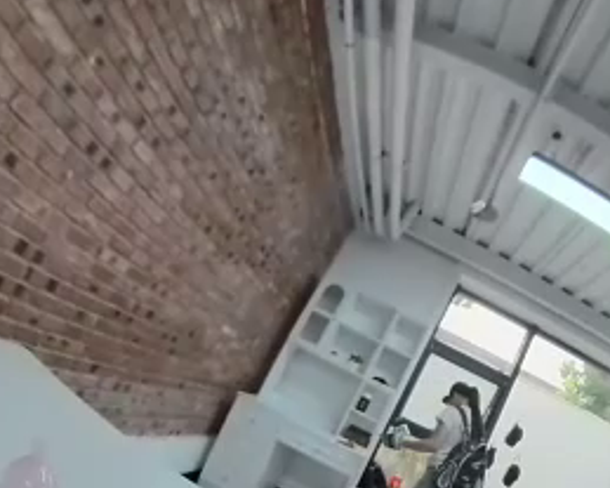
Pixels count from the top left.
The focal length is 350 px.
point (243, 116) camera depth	5.8 feet.
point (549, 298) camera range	9.1 feet.
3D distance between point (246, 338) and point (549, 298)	8.8 feet.
